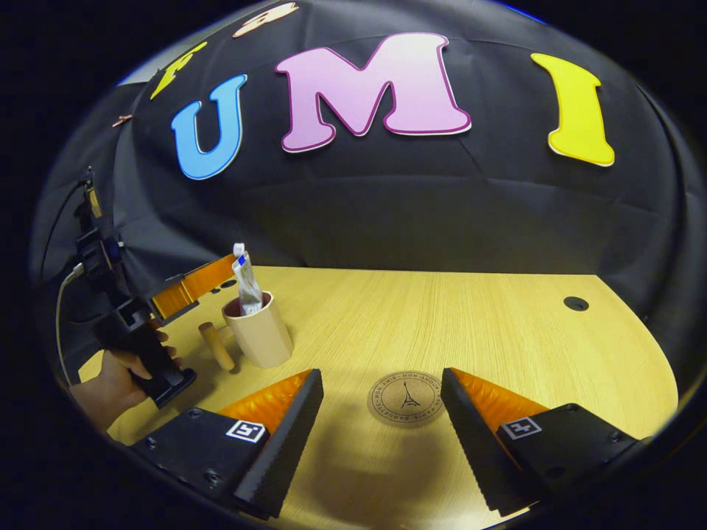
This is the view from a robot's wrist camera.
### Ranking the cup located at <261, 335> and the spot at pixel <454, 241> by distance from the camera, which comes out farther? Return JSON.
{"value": "spot at pixel <454, 241>"}

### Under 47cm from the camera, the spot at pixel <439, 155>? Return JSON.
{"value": true}

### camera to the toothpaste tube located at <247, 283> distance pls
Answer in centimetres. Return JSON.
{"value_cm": 26.7}

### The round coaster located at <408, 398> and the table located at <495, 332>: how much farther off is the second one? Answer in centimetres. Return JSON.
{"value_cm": 7.6}

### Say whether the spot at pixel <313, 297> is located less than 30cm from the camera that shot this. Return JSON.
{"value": false}

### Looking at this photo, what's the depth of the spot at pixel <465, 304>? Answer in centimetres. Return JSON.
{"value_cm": 38.3}

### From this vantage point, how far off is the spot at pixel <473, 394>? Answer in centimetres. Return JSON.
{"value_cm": 9.7}

